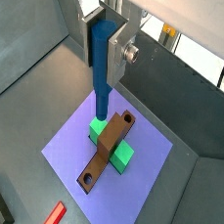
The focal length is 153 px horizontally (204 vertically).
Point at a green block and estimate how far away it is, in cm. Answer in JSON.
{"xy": [121, 156], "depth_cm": 30.9}
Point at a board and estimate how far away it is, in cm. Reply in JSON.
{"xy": [76, 151], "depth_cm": 36.8}
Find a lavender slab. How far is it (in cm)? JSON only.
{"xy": [72, 145], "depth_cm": 37.3}
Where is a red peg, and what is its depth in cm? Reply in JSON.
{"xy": [55, 213], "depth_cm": 34.3}
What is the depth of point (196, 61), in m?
0.561
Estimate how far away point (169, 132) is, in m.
0.449
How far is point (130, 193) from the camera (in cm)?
33.2
